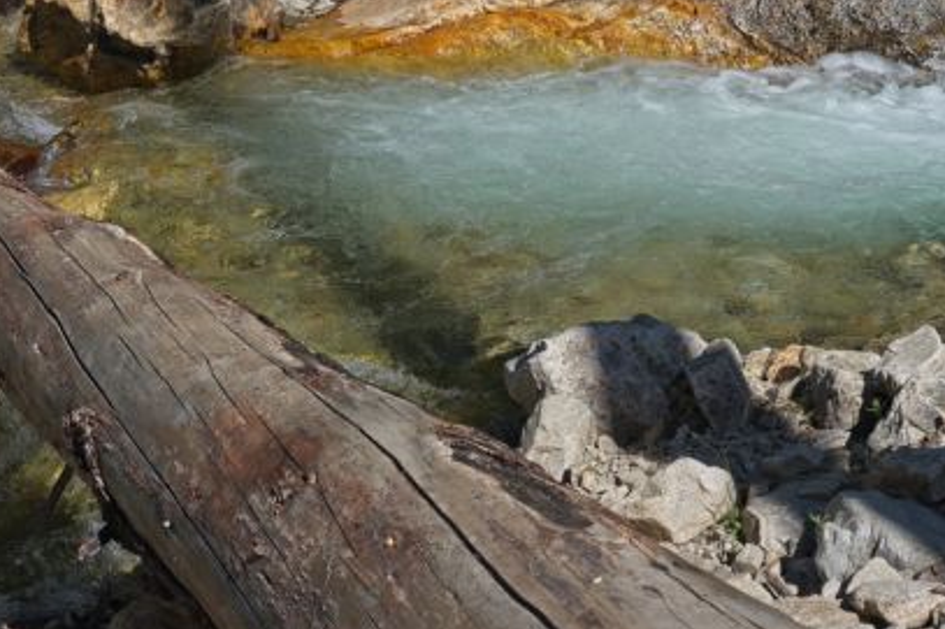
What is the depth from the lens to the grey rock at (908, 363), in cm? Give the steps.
Edges: (876, 379), (940, 335)
Actual size across the view: about 25.4 cm
Apparent size = sqrt((940 - 876)^2 + (379 - 335)^2) = 78 px
Focal length: about 1610 px
Distance = focal length * actual size / apparent size = 1610 * 25.4 / 78 = 524.3 cm
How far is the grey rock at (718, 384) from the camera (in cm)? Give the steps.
Edges: (708, 342), (738, 429)
Actual size across the view: about 30.5 cm
Apparent size = sqrt((738 - 708)^2 + (429 - 342)^2) = 92 px
Distance = focal length * actual size / apparent size = 1610 * 30.5 / 92 = 533.8 cm
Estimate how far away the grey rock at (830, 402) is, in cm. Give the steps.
Edges: (795, 396), (865, 396)
Actual size across the view: about 22.7 cm
Apparent size = 865 - 795 = 70 px
Distance = focal length * actual size / apparent size = 1610 * 22.7 / 70 = 522.1 cm
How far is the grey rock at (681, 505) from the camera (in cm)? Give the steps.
Edges: (656, 533), (723, 467)
Actual size across the view: about 27.3 cm
Apparent size = sqrt((723 - 656)^2 + (533 - 467)^2) = 94 px
Distance = focal length * actual size / apparent size = 1610 * 27.3 / 94 = 467.6 cm
